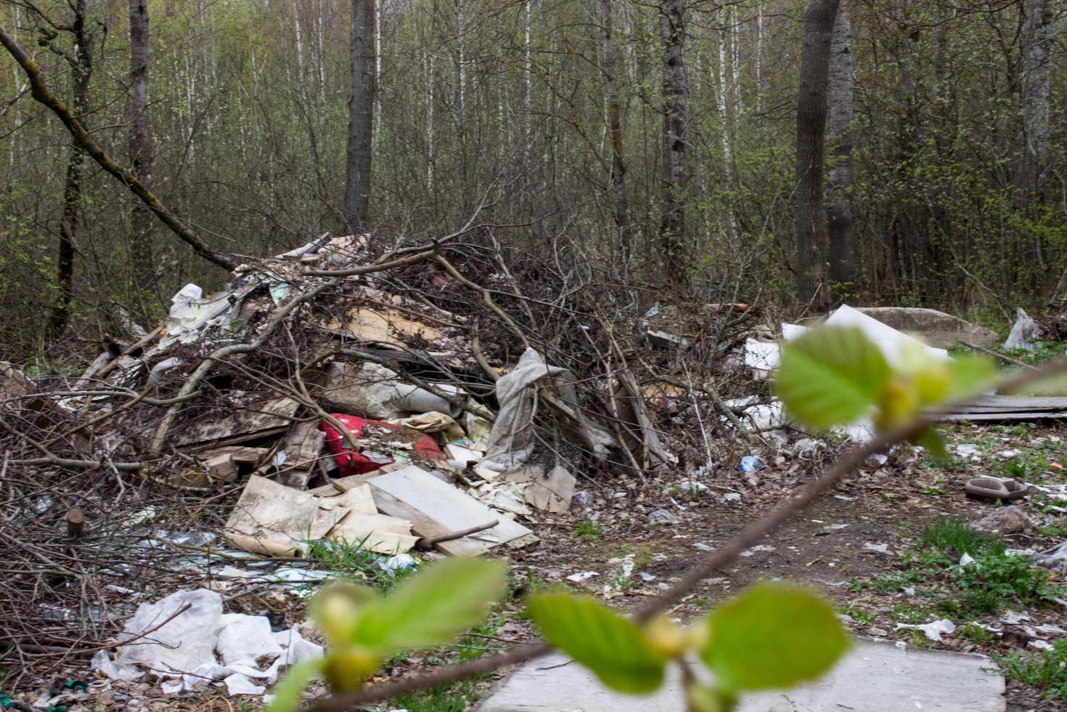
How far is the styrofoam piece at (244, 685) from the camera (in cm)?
336.5
